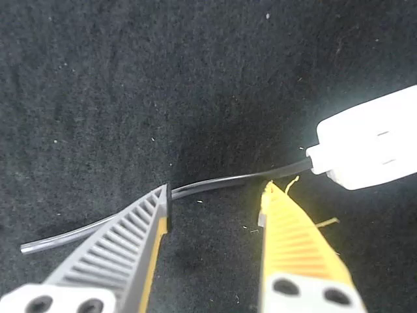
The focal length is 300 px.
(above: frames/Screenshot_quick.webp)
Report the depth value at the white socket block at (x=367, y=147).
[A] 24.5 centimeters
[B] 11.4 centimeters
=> B
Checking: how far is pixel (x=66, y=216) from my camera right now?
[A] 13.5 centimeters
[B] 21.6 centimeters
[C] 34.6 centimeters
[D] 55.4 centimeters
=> A
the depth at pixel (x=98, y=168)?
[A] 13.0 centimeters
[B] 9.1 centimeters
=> A
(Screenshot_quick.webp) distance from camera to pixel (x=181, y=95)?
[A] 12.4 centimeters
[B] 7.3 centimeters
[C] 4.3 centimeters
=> A
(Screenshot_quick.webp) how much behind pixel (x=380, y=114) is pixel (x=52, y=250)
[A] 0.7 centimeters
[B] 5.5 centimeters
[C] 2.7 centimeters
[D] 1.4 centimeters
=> C
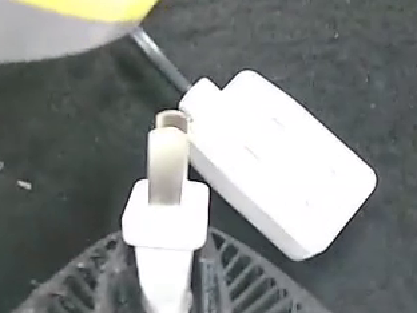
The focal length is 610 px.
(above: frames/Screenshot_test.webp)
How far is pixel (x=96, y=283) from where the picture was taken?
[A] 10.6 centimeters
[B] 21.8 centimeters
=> A
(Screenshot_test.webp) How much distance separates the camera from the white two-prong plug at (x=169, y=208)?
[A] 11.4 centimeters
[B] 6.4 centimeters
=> A
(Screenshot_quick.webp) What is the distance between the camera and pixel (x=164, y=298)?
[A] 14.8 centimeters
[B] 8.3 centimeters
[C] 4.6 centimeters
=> A
